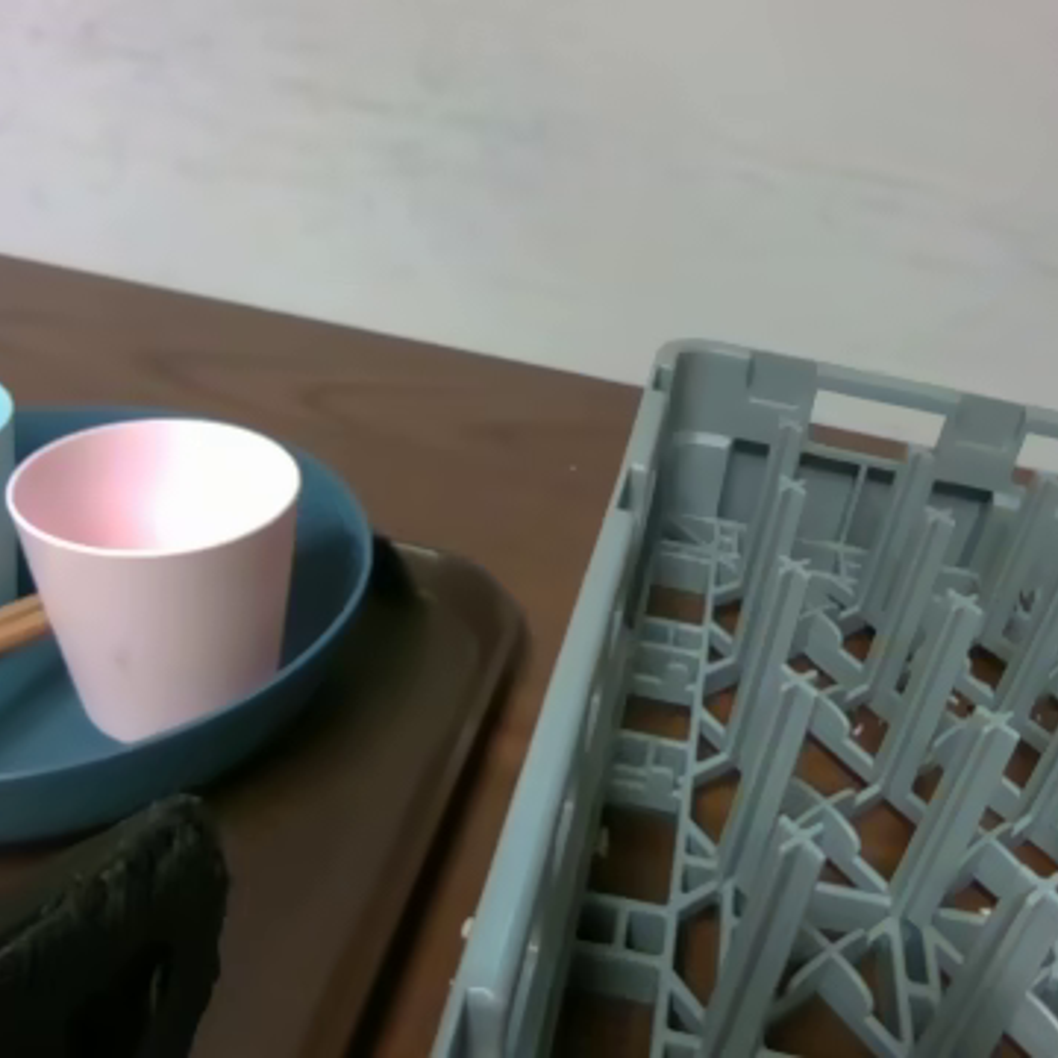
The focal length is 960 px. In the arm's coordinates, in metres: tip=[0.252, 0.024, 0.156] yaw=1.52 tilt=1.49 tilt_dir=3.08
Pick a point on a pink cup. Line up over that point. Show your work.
Pink cup: pixel (154, 501)
Going straight down, the gripper lands: below the image
Gap right in the image ≈ -0.156 m
Gap up in the image ≈ 0.203 m
Image right, in the arm's axes = (cos(yaw), sin(yaw)) = (cos(1.52), sin(1.52)) = (0.051, 0.999)
Image up, in the arm's axes = (-sin(yaw), cos(yaw)) = (-0.999, 0.051)
Move = gap right × image right + gap up × image up = -0.156 × (0.051, 0.999) + 0.203 × (-0.999, 0.051) = (-0.211, -0.145) m
Goal = tip + move = (0.252, 0.024) + (-0.211, -0.145) = (0.041, -0.121) m
Distance to move = √((-0.211)² + (-0.145)²) = 0.256 m
Lined up before the move (within 0.02 m)? 0.256 ≥ 0.02, so no
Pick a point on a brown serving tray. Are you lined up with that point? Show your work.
Brown serving tray: pixel (330, 809)
Going straight down, the gripper lands: below the image
Gap right in the image ≈ -0.082 m
Gap up in the image ≈ 0.145 m
Image right, in the arm's axes = (cos(yaw), sin(yaw)) = (cos(1.52), sin(1.52)) = (0.051, 0.999)
Image up, in the arm's axes = (-sin(yaw), cos(yaw)) = (-0.999, 0.051)
Move = gap right × image right + gap up × image up = -0.082 × (0.051, 0.999) + 0.145 × (-0.999, 0.051) = (-0.149, -0.075) m
Goal = tip + move = (0.252, 0.024) + (-0.149, -0.075) = (0.103, -0.051) m
Distance to move = √((-0.149)² + (-0.075)²) = 0.167 m
Lined up (within 0.02 m)? 0.167 ≥ 0.02, so no
